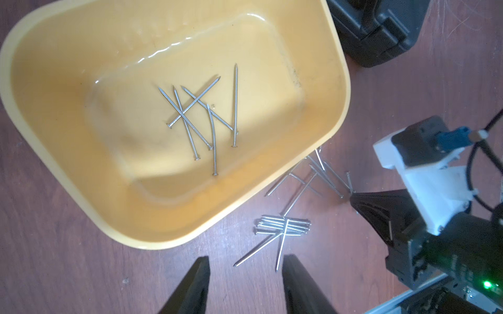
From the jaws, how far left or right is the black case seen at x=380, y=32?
Right by 14.9 cm.
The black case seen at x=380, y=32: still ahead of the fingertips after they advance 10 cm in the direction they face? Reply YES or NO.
YES.
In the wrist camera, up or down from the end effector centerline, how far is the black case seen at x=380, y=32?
Up by 12.0 cm.
